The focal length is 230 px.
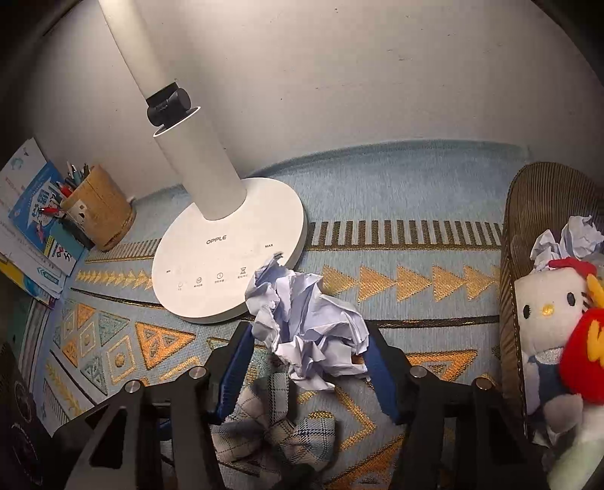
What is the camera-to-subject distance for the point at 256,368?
0.139 meters

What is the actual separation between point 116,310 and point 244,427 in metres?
0.214

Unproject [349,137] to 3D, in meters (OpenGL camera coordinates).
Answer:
(0.043, 0.127, -0.199)

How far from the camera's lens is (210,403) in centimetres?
6.5

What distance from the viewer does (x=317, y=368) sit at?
110mm

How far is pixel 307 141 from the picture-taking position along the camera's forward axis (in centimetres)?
20.9

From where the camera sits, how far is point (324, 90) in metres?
0.160

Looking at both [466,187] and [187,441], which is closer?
[187,441]

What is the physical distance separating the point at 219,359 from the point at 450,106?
0.840 feet

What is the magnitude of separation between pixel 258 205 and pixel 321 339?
0.137 meters

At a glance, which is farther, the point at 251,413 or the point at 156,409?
the point at 251,413

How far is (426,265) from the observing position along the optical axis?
15.0 cm

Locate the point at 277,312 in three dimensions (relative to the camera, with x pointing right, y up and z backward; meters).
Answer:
(-0.014, -0.023, -0.115)

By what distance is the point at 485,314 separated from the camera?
11.9 centimetres

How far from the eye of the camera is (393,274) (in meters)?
0.153

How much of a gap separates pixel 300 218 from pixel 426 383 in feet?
0.474

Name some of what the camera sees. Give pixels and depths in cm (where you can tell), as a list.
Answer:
- crumpled paper ball (306, 324): 11.3 cm
- pen cup (100, 207)
- white cat plush (547, 305)
- ribbed bowl (529, 226)

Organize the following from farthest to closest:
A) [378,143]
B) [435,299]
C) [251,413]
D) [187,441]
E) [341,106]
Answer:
1. [378,143]
2. [341,106]
3. [435,299]
4. [251,413]
5. [187,441]
